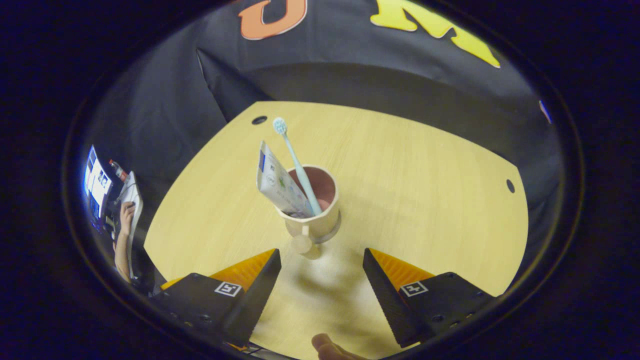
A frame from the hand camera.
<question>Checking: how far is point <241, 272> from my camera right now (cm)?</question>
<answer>9.3 cm</answer>
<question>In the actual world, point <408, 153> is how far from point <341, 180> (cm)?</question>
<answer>17.1 cm</answer>
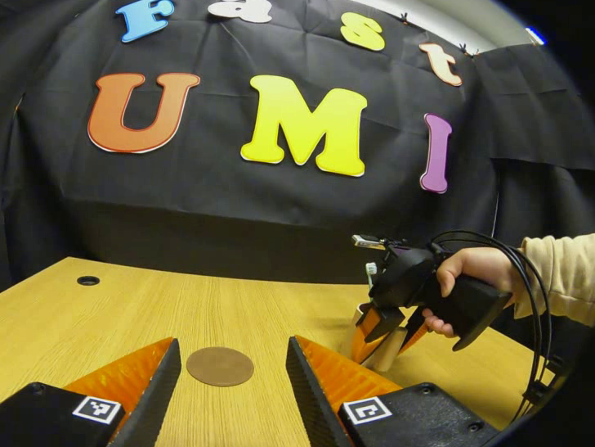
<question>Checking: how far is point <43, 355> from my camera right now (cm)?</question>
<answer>15.7 cm</answer>
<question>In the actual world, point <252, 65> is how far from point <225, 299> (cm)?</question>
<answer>67.3 cm</answer>
